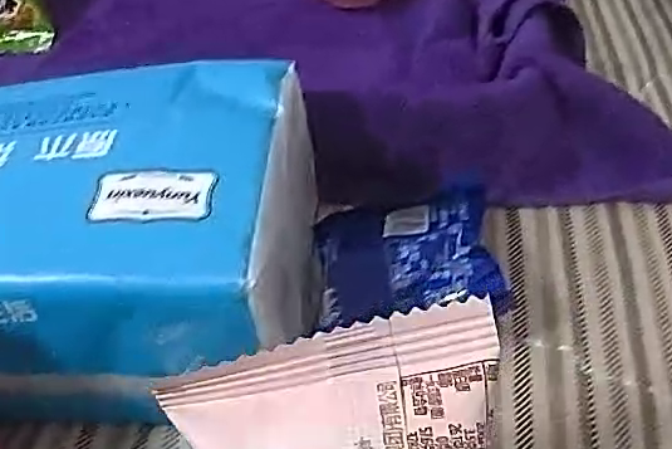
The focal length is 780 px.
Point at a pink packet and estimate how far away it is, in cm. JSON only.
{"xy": [343, 444], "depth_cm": 10.6}
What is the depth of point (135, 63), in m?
0.308
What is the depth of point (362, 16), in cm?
31.2
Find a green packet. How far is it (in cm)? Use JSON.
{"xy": [1, 13], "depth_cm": 32.3}
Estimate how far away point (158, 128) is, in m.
0.174
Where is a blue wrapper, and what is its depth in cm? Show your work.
Location: (384, 262)
Opposite edges: (322, 267), (485, 246)
Size in pixels = sqrt((485 - 322)^2 + (267 - 246)^2) = 164 px
Real size: about 4.3 cm
Distance = focal length * real size / size in pixels = 780 * 4.3 / 164 = 20.5 cm
